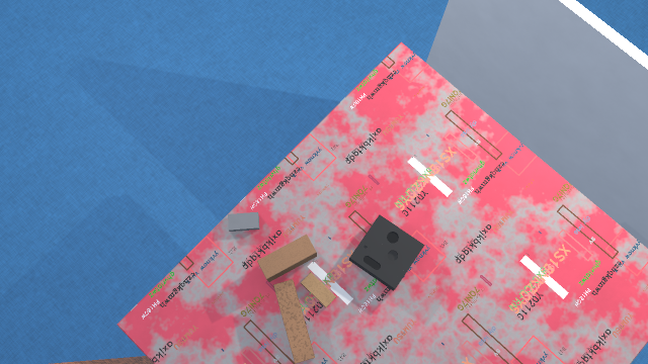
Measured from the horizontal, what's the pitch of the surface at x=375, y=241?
~0°
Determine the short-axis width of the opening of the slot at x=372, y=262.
~1.3 centimetres
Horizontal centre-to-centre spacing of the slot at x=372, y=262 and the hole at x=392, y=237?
~5.8 centimetres
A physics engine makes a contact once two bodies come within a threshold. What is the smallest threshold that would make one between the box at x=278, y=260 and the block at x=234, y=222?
~5.7 centimetres
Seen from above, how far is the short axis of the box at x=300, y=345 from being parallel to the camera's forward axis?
~73°
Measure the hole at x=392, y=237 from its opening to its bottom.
~1.3 centimetres
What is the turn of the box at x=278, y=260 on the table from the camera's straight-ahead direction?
~61°
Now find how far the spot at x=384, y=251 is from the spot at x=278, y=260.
~18.4 centimetres
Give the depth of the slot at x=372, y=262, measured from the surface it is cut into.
~1.2 centimetres
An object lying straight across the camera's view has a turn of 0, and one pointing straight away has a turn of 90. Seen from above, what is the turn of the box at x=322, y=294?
~44°
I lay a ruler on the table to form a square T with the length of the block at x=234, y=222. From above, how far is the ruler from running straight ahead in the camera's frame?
~4°
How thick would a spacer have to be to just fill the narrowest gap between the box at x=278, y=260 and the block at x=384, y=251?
~5.7 centimetres
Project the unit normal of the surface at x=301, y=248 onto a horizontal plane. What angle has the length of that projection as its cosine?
~90°
